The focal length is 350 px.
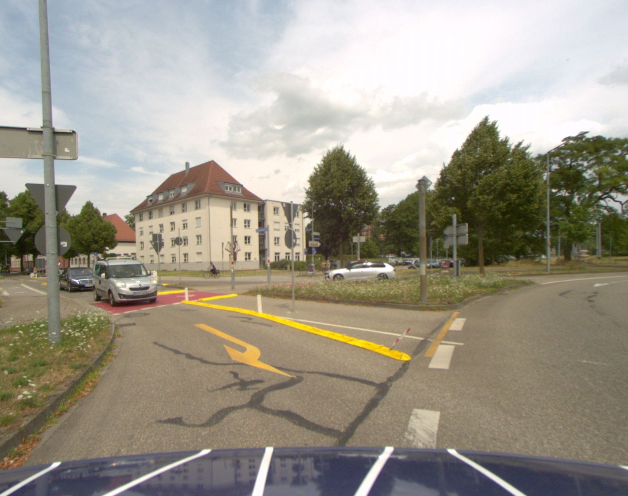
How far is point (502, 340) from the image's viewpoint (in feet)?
25.0

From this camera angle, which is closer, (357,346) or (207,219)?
(357,346)

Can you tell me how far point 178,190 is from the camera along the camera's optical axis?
189 ft

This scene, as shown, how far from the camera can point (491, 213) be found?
89.3 ft

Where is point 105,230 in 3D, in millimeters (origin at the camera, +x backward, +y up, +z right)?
(-49932, 2633, -31698)

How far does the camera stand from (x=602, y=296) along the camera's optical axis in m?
15.3

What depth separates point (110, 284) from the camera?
12.7 metres

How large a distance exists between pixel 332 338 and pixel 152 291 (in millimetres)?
8418

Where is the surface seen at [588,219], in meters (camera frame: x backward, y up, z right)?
(-33.65, 2.26, 22.88)

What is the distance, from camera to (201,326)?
9037 millimetres

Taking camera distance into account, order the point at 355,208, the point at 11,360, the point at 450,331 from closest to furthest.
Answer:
the point at 11,360, the point at 450,331, the point at 355,208

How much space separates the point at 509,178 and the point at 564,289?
35.6 ft

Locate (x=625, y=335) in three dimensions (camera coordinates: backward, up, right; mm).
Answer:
(-7965, -1805, 6203)

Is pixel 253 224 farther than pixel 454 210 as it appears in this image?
Yes

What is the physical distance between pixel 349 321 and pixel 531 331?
4131 mm

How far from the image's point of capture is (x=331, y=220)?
112 feet

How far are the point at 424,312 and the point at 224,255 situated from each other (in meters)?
46.7

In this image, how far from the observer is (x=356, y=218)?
3338 cm

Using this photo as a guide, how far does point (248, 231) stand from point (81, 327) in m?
51.1

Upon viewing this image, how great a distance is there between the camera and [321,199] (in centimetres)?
3332

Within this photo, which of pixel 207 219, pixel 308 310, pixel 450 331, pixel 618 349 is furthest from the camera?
pixel 207 219

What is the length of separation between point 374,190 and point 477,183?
801 cm

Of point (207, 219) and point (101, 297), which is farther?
point (207, 219)
